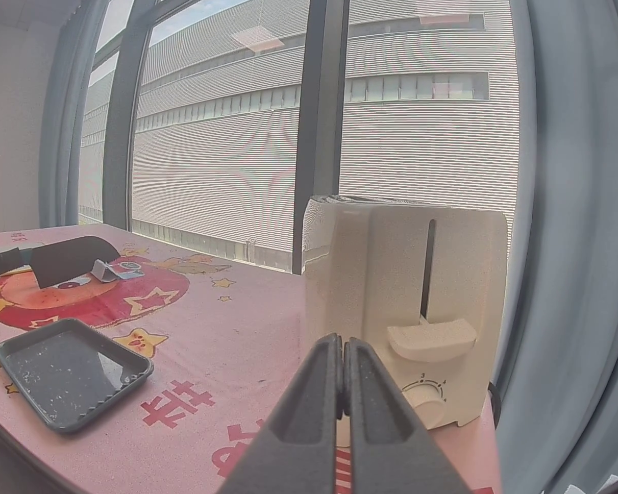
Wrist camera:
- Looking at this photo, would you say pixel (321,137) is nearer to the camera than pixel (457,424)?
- No.
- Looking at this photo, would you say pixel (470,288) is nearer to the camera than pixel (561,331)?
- Yes.
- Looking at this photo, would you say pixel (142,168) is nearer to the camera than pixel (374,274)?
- No.
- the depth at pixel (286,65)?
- 0.733 m.
